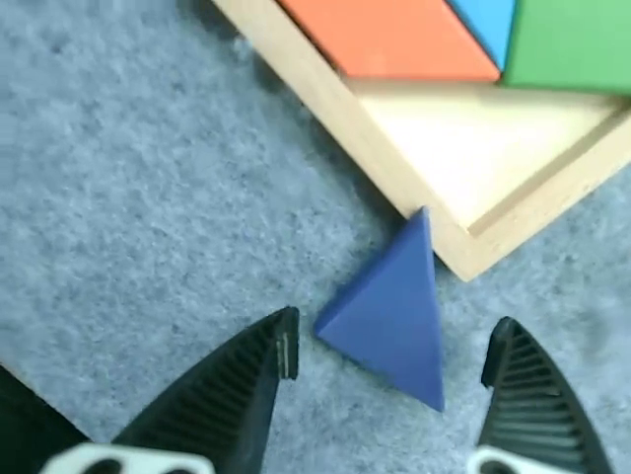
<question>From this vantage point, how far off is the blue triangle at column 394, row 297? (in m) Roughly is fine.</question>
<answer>0.11 meters.</answer>
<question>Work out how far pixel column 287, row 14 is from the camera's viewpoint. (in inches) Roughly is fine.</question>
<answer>4 inches.</answer>
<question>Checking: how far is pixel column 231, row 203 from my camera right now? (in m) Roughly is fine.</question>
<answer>0.12 meters.</answer>
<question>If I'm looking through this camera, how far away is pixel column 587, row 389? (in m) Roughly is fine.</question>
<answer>0.14 meters.</answer>
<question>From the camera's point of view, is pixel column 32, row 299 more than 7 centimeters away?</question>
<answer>Yes.</answer>
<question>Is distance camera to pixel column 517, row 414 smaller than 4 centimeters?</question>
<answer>No.</answer>
